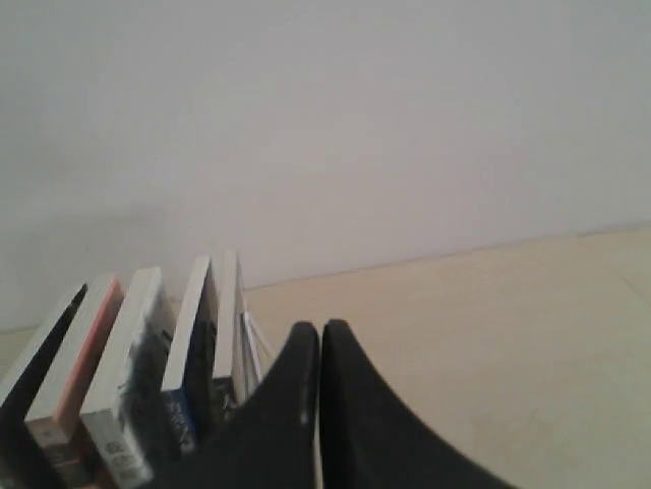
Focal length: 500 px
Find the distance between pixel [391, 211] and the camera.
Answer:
~68.2 cm.
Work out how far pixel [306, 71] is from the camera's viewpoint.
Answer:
~57.7 cm.
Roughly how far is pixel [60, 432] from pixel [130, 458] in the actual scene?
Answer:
~4.3 cm.
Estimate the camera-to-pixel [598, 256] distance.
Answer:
~66.3 cm.
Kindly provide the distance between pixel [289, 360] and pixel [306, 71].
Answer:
~52.2 cm.
